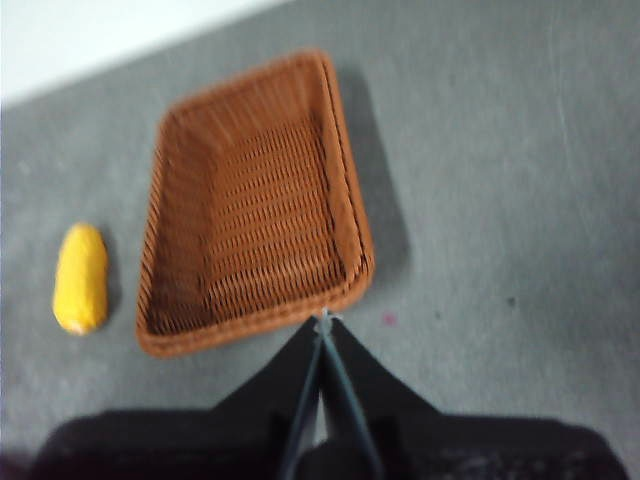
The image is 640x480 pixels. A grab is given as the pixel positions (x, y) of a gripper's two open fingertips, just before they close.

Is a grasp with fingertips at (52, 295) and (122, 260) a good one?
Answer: Yes

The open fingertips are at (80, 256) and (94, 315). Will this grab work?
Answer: No

